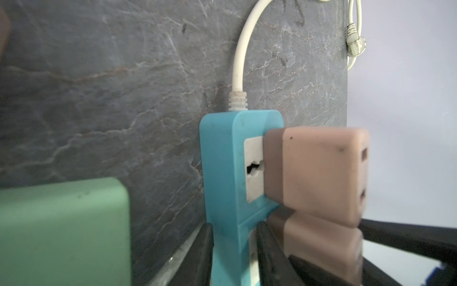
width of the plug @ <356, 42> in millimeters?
34 millimeters
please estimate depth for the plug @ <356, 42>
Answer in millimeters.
310 millimeters
